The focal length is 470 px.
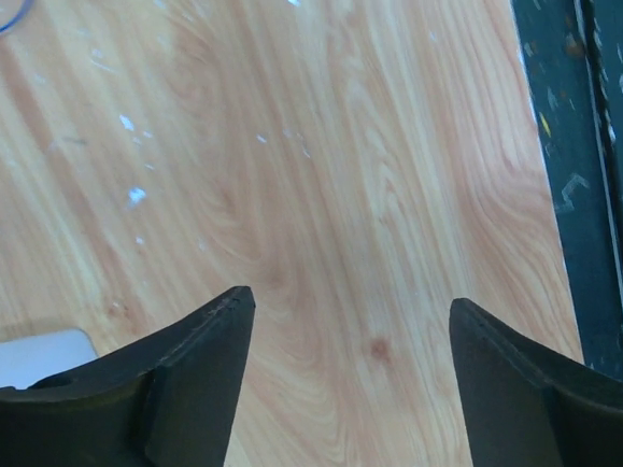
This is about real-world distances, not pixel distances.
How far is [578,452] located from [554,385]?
15 millimetres

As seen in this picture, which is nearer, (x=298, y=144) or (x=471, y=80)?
(x=471, y=80)

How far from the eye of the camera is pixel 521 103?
22.4 cm

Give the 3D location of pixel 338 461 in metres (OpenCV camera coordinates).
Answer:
(0.019, 0.158, 0.317)

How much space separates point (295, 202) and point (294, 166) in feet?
0.068

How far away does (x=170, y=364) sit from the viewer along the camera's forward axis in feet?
0.292

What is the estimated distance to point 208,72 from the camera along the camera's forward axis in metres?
0.254

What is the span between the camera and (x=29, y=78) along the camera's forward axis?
0.911 feet

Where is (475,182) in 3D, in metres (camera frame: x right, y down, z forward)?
(0.087, -0.027, 0.241)

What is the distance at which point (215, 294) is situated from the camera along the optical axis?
296 millimetres

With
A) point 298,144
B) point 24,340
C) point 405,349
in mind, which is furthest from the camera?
point 24,340

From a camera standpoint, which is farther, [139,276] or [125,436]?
[139,276]

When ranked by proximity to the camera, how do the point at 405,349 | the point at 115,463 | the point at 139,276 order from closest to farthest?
the point at 115,463 < the point at 405,349 < the point at 139,276

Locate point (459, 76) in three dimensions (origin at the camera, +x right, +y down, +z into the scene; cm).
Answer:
(7.4, -7.8, 22.7)

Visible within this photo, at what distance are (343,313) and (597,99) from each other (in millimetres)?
181

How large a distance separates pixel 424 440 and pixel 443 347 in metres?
0.072

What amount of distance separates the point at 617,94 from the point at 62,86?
29.4 centimetres

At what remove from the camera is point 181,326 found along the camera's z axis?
112 millimetres

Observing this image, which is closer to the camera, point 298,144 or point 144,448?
point 144,448

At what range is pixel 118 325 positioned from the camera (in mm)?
320

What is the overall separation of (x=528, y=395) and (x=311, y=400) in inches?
9.63

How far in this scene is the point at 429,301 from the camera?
26.7cm

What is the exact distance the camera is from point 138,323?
31.6 cm
